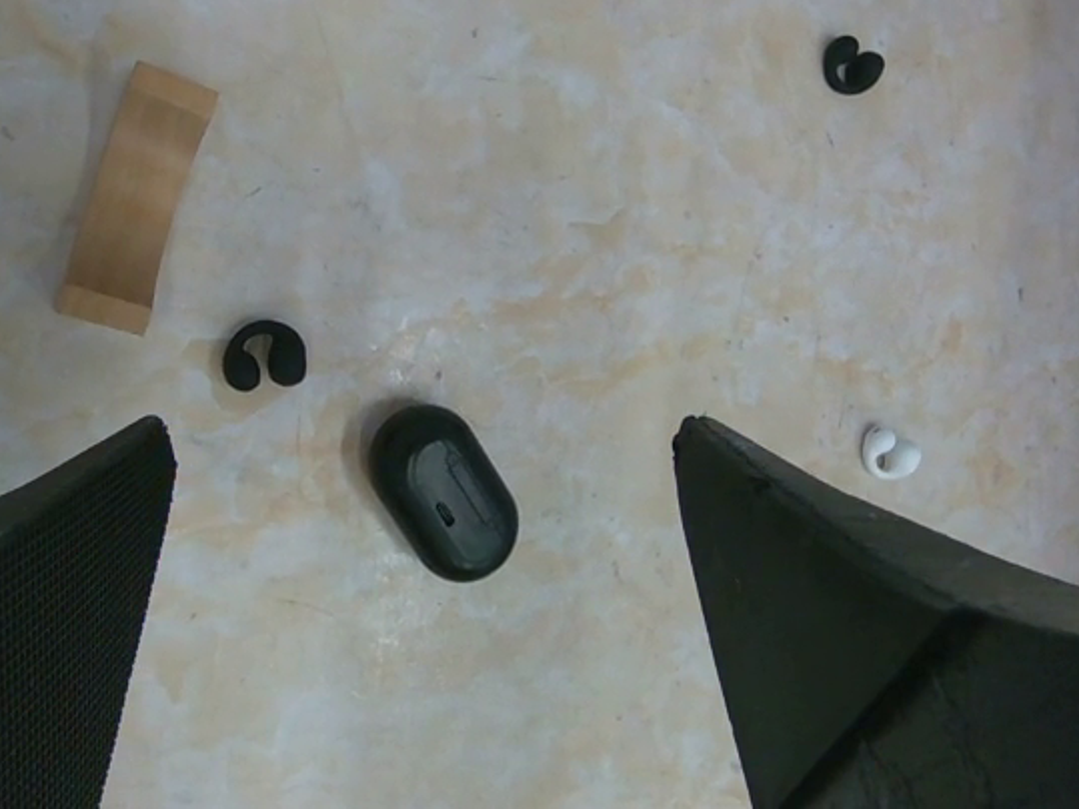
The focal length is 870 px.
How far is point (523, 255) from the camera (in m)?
0.326
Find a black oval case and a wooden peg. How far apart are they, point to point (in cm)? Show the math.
Black oval case: pixel (443, 489), depth ≈ 28.9 cm
Wooden peg: pixel (107, 293), depth ≈ 24.5 cm
Gap across the image ≈ 11.5 cm
Depth gap = 28.9 − 24.5 = 4.4 cm
Distance = √(gap across the image² + depth gap²) = √(11.5² + 4.4²) = 12.3 cm
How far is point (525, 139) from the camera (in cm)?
32.5
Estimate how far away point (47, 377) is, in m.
0.261
